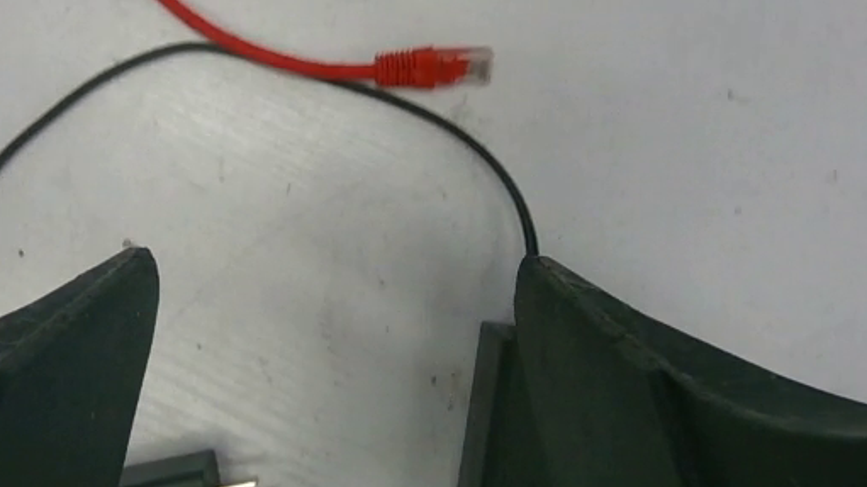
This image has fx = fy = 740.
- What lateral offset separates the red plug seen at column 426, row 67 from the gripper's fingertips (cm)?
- Right by 3.1 centimetres
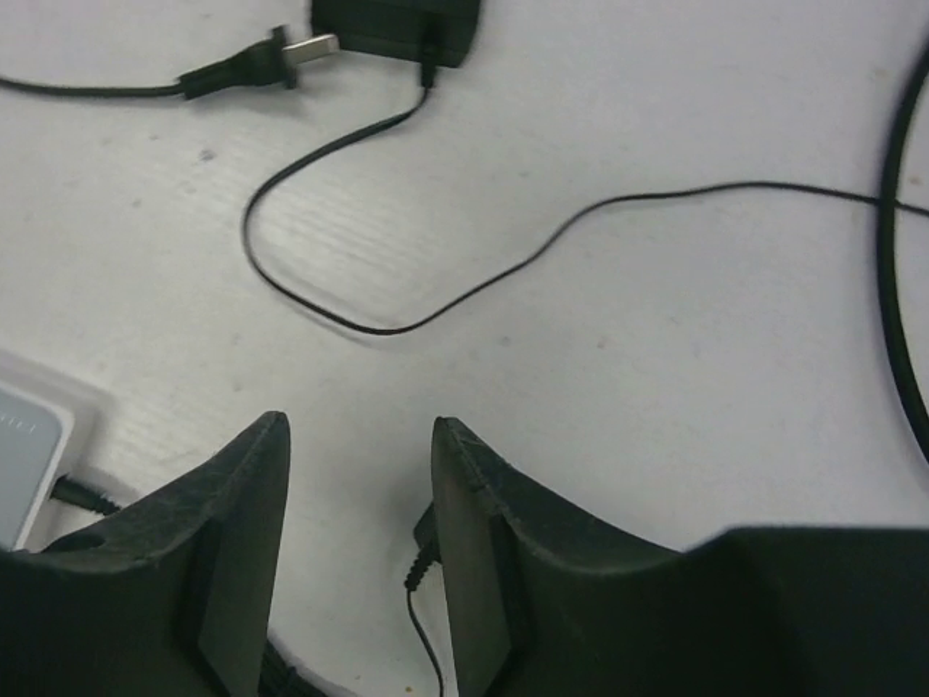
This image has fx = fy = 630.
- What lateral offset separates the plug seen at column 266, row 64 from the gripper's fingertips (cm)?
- Left by 3.2 centimetres
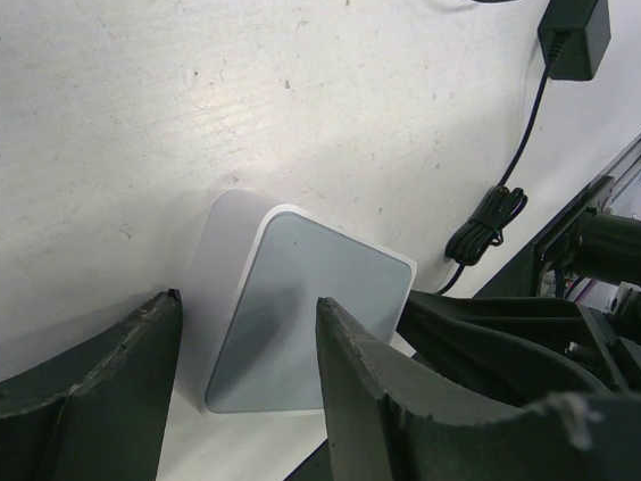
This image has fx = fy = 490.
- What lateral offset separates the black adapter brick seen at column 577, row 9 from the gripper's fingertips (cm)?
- Right by 18.3 centimetres
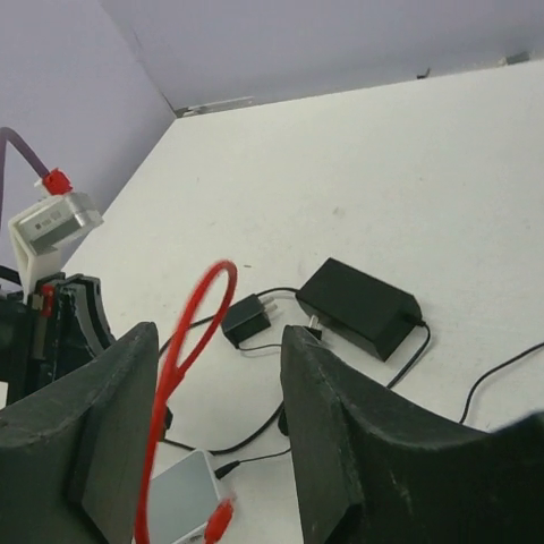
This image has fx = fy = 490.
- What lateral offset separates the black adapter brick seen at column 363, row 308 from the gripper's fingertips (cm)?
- Right by 12.7 centimetres
